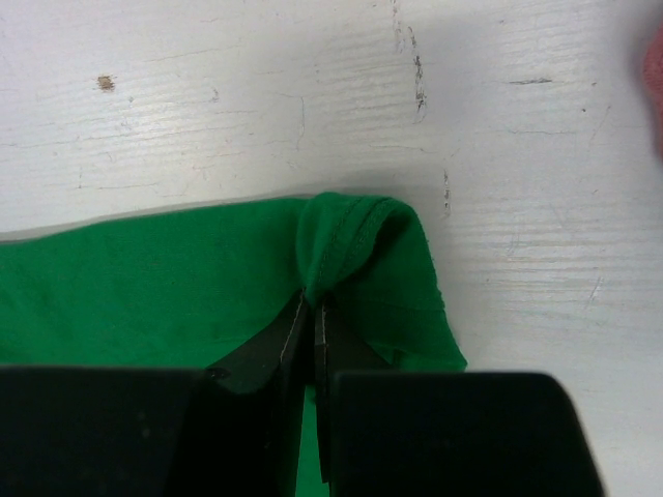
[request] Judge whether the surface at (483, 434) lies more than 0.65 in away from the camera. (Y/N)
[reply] Y
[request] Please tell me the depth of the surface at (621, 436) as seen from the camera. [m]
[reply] 0.147 m
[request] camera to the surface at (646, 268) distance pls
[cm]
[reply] 12.5 cm
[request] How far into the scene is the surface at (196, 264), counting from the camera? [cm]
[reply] 15.8 cm
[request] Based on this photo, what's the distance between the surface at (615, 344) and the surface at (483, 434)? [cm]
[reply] 13.5 cm
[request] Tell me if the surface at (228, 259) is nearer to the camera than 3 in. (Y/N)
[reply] N
